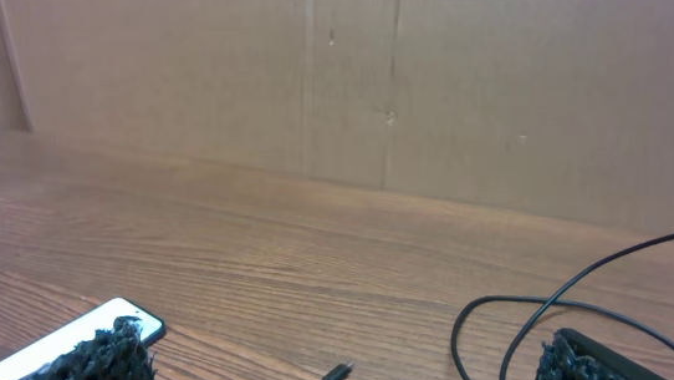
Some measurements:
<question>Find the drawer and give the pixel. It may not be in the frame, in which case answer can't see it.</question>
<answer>can't see it</answer>
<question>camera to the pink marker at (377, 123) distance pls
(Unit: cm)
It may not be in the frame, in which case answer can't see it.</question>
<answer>can't see it</answer>
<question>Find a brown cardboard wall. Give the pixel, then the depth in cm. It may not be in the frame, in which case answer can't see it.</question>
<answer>(371, 77), 60.9 centimetres</answer>
